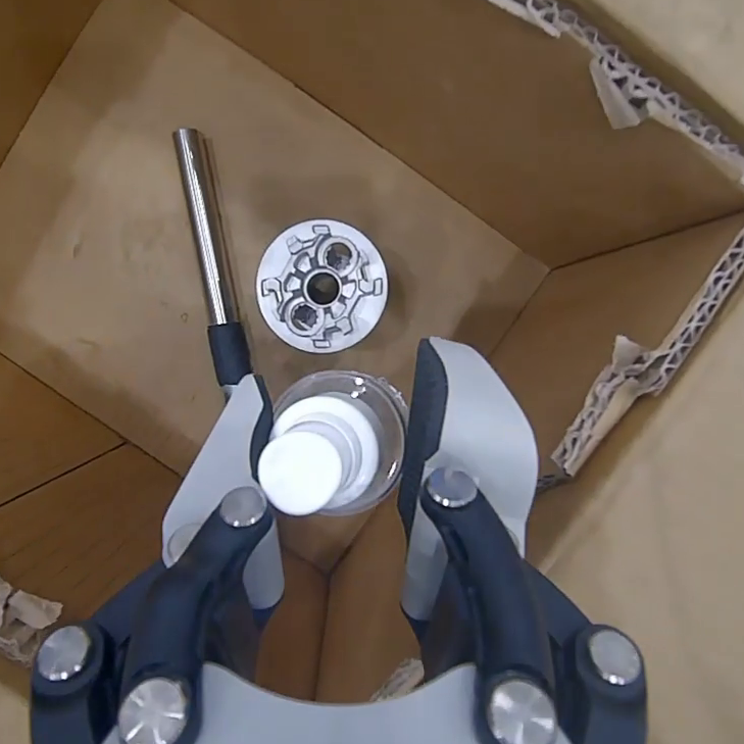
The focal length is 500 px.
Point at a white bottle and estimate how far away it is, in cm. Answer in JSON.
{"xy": [331, 457], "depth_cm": 8.8}
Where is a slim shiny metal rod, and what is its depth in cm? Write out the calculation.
Position in the image: (191, 150)
Edges: (187, 128), (226, 324)
Size in the image = √((226 − 187)² + (324 − 128)²) = 200 px
Actual size ≈ 10.4 cm
Distance from the camera = focal length × actual size / size in the image = 500 × 10.4 / 200 = 26.0 cm
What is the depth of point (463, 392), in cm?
9.8
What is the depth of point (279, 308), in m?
0.22
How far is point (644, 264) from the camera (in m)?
0.17
